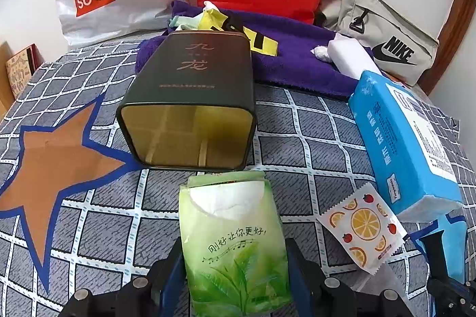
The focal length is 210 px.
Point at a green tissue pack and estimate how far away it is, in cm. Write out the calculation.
Position in the image: (234, 250)
Endpoints: (183, 253), (283, 239)
Size in the image = sqrt((283 - 183)^2 + (253 - 239)^2) = 101 px
Real size: about 5.3 cm
Depth = focal length * real size / size in the image = 210 * 5.3 / 101 = 11.0 cm
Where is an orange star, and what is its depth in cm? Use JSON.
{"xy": [60, 164], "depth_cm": 13.6}
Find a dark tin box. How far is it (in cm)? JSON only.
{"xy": [187, 112], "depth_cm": 10.2}
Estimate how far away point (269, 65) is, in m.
0.188
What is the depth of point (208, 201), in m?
0.110
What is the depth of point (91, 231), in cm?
11.6
